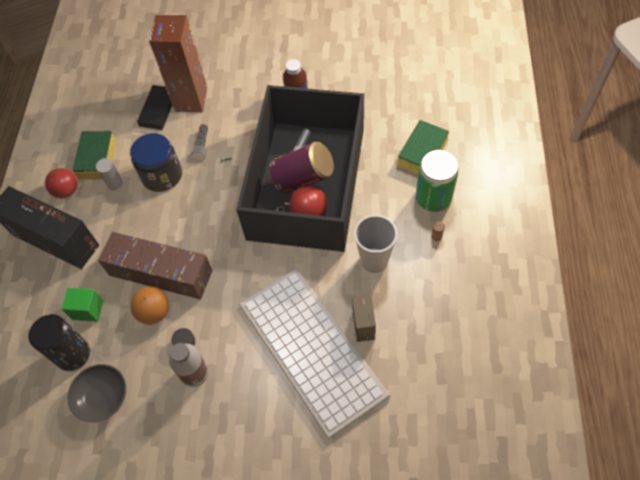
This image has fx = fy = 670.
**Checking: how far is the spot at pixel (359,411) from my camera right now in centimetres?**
about 116 centimetres

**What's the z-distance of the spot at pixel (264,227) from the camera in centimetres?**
about 128 centimetres

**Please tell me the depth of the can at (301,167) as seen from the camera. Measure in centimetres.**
about 128 centimetres

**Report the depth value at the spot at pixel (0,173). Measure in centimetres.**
about 222 centimetres

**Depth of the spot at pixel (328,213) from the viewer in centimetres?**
about 136 centimetres

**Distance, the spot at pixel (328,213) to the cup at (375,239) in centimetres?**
about 13 centimetres

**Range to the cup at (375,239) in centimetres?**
about 129 centimetres

